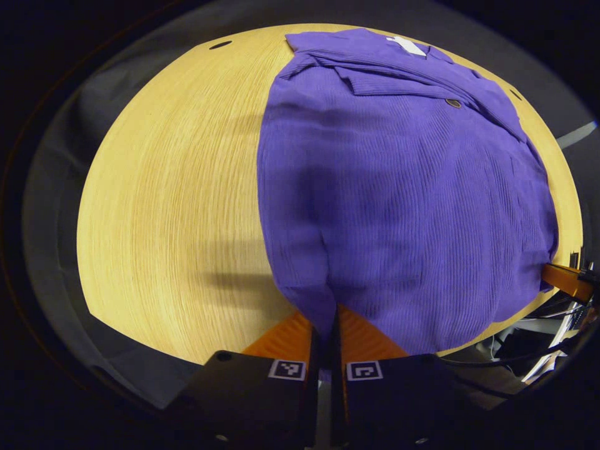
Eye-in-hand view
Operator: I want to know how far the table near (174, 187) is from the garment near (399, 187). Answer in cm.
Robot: 19.1 cm
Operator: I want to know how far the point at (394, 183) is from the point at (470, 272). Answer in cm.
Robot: 10.6 cm
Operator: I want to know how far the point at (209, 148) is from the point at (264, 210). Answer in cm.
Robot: 9.5 cm
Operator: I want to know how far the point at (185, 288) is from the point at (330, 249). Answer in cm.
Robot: 12.7 cm
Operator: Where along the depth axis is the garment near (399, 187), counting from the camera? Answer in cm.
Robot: 13.1 cm
